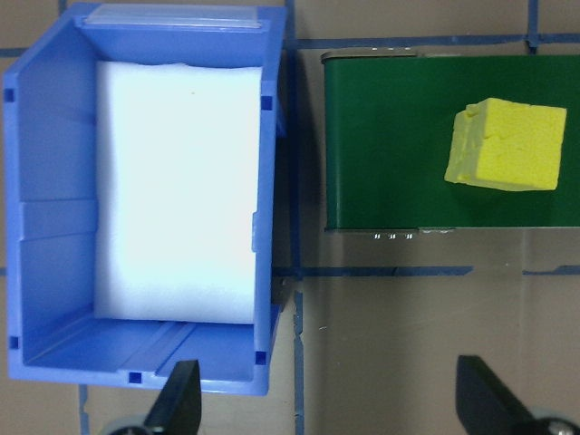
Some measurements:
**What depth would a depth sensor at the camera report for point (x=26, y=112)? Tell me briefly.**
Roughly 34.4 centimeters from the viewpoint.

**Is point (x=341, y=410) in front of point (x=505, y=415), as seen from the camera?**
Nope.

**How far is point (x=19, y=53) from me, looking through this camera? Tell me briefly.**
Depth: 47.6 centimeters.

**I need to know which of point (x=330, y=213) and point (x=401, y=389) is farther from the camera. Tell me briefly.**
Point (x=401, y=389) is farther.

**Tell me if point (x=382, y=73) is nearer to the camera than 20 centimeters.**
Nope.

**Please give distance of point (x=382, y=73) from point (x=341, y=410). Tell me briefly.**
The distance is about 36.6 centimeters.

